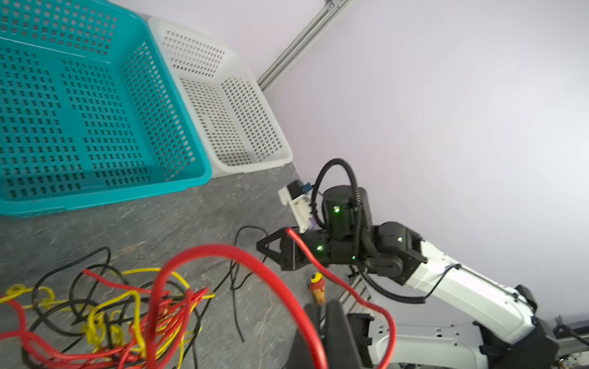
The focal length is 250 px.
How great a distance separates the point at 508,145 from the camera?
0.58 meters

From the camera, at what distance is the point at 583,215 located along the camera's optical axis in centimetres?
52.3

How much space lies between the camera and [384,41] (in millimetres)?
713

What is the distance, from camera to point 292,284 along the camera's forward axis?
0.62 metres

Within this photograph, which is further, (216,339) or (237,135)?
(237,135)

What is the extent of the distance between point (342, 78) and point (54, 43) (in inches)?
26.11

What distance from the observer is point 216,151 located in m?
0.63

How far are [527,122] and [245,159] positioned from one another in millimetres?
709

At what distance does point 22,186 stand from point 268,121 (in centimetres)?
46.8

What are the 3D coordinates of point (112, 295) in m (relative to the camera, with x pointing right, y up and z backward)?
(-0.248, -0.142, -0.381)

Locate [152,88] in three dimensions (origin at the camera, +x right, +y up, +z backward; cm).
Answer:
(-26.6, 17.2, -50.3)

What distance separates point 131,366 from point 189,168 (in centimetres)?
27.1

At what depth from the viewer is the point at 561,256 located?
0.56m

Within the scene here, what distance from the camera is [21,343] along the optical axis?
0.30 metres

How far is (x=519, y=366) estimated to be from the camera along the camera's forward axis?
1.174 ft

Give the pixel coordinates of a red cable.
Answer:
(206, 249)

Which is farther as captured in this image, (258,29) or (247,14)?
(258,29)

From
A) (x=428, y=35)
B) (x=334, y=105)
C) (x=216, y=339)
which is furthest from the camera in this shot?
(x=334, y=105)
